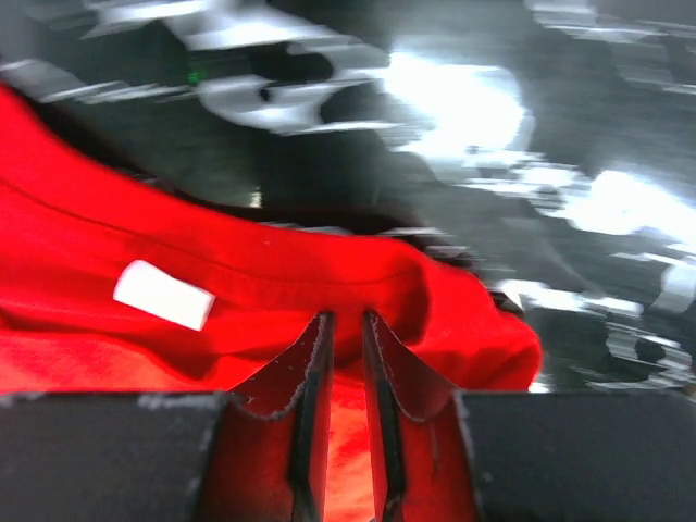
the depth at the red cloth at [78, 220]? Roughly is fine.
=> 12 centimeters.
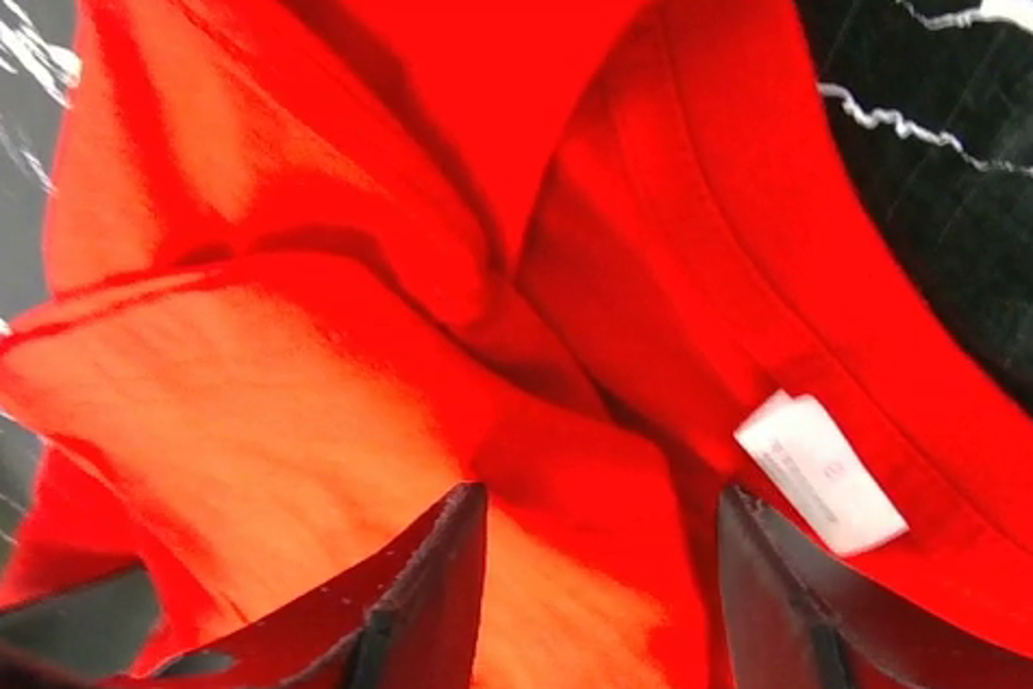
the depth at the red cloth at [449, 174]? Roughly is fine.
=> 14 centimeters.
